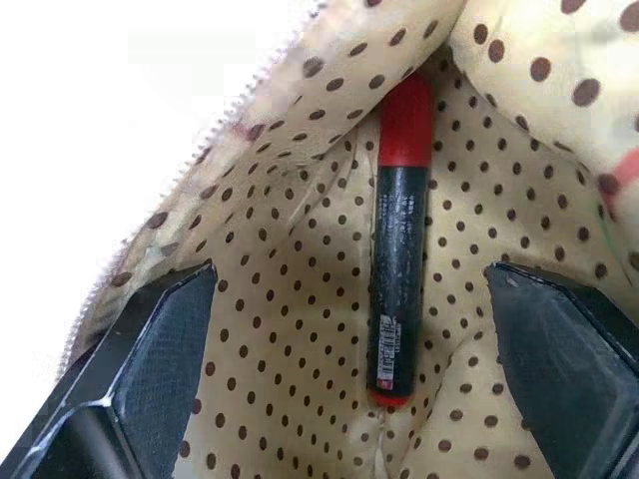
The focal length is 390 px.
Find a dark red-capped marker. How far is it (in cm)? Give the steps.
Pixel: (397, 245)
Edges: (375, 238), (424, 241)
Span in pixels = √((424 − 375)² + (241 − 238)²) = 49 px
Actual span ≈ 1.6 cm
Distance = focal length × actual span ÷ span in pixels = 390 × 1.6 ÷ 49 = 12.7 cm
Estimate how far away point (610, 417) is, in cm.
6.0
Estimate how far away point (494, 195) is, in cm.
11.5
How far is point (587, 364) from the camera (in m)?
0.07
